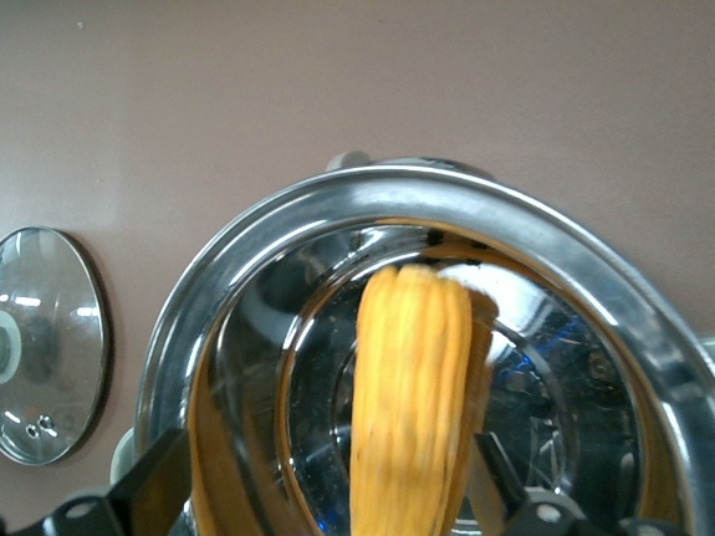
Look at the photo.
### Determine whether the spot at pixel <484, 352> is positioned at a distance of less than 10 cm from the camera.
no

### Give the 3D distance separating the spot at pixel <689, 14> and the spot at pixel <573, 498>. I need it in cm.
25.4 cm

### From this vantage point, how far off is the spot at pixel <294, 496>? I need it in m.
0.245 m

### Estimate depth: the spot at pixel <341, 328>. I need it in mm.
243 mm

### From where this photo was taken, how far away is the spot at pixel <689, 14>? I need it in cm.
24.5 cm

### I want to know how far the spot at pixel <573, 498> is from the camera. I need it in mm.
232 mm

